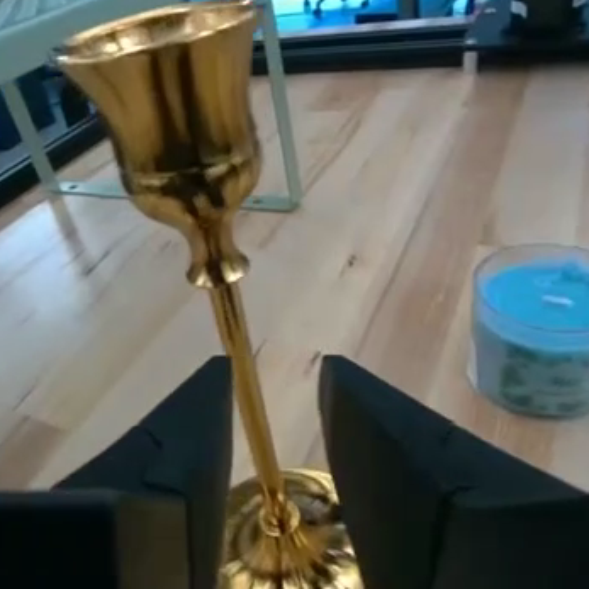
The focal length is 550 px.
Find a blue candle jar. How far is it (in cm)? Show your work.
Position in the image: (555, 292)
Endpoints: (553, 416), (558, 245)
Size in pixels = √((558 - 553)² + (416 - 245)²) = 171 px
Actual size ≈ 6.4 cm
Distance from the camera = focal length × actual size / size in pixels = 550 × 6.4 / 171 = 20.6 cm
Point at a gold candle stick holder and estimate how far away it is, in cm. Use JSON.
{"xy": [160, 65], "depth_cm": 7.4}
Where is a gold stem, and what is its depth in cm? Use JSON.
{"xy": [223, 294], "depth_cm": 10.3}
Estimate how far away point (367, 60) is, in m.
0.566
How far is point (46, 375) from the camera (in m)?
0.268
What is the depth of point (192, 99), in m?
0.078
